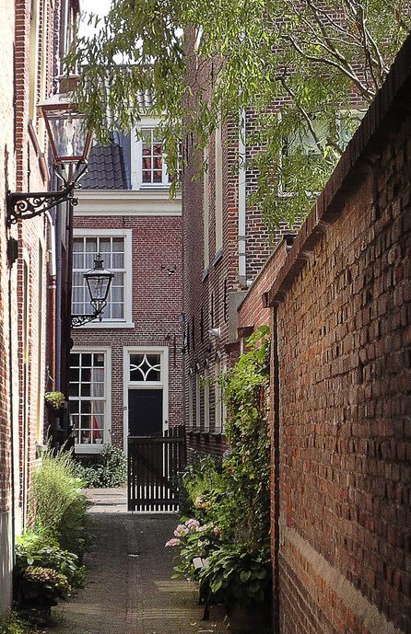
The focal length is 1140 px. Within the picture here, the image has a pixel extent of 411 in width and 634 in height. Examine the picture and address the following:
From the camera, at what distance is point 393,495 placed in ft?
12.5

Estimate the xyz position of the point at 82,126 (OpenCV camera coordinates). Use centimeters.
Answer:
(-118, -182, 1093)

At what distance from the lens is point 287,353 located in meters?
7.88

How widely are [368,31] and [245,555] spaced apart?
6055mm

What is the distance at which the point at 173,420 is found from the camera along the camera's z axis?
33.2 meters

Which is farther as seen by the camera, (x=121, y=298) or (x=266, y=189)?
(x=121, y=298)

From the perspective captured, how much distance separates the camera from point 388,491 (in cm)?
388

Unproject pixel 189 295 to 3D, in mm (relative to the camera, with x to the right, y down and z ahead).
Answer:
(-398, -523, 28190)

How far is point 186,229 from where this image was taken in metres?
29.0

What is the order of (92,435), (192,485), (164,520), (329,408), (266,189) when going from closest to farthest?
(329,408) → (266,189) → (192,485) → (164,520) → (92,435)

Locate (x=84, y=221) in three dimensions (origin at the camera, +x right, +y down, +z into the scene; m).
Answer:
(-3.61, -2.85, 34.05)

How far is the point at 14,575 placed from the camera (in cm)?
984

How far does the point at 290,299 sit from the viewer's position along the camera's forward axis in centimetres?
758

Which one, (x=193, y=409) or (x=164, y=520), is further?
(x=193, y=409)

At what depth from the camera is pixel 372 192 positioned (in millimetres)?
4135

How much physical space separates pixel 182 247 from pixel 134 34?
868 inches

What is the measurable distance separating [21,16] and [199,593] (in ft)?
19.8

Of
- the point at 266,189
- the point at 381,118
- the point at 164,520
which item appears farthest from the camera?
the point at 164,520

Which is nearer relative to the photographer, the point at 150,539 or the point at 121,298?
the point at 150,539

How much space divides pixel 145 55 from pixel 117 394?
23272mm

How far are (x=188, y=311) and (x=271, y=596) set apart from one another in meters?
19.9

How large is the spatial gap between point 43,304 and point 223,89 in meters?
5.20

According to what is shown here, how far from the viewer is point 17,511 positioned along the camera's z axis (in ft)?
36.1
